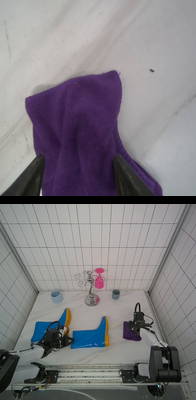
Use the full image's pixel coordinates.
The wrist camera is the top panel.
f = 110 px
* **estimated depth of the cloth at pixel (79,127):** 10.5 cm
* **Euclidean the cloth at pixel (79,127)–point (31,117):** 6.4 cm
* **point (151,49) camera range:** 14.8 cm
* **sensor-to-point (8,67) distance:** 13.9 cm
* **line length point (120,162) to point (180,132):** 10.0 cm
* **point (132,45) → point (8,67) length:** 17.2 cm
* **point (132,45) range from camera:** 14.7 cm
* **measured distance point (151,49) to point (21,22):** 18.1 cm
